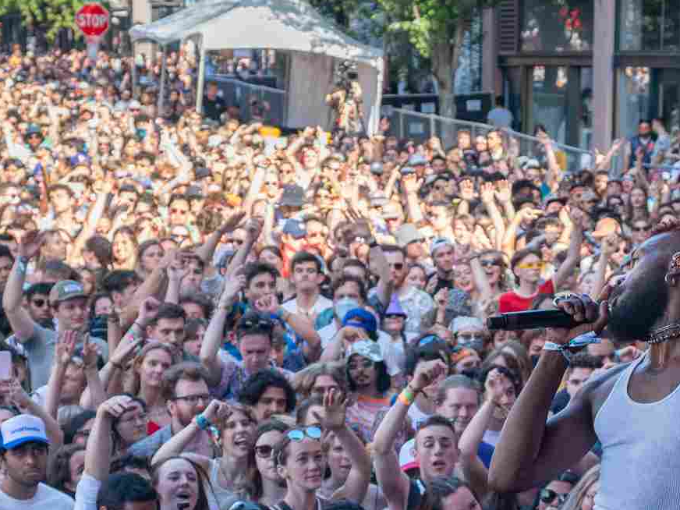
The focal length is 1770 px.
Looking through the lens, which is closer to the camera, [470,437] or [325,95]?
[470,437]

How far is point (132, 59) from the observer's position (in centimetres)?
4755

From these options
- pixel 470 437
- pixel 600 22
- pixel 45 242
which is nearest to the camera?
pixel 470 437

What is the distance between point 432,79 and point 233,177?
20159 mm

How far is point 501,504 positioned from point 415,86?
3087cm

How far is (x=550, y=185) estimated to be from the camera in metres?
21.0

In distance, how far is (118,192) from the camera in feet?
53.9

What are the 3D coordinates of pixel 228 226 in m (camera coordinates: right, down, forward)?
(-0.90, -0.23, 14.26)

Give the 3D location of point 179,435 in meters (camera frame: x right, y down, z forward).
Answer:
(-0.71, 0.80, 7.74)

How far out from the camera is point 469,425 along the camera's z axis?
24.6 feet

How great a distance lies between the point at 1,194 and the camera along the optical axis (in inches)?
660

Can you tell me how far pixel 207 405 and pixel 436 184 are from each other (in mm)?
11747

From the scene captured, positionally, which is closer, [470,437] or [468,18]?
[470,437]

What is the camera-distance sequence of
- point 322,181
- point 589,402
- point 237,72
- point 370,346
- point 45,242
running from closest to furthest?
point 589,402
point 370,346
point 45,242
point 322,181
point 237,72

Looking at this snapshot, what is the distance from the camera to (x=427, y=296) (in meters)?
12.3

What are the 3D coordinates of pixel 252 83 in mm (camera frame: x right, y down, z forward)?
(-1983, -3863, 39906)

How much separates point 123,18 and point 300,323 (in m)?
64.1

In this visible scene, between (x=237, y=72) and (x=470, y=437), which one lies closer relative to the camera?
(x=470, y=437)

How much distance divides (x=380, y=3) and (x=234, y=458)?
24036 millimetres

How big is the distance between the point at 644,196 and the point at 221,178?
4.90 meters

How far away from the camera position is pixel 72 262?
14149 mm

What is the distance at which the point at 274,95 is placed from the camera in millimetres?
35687

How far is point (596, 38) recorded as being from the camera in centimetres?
3090
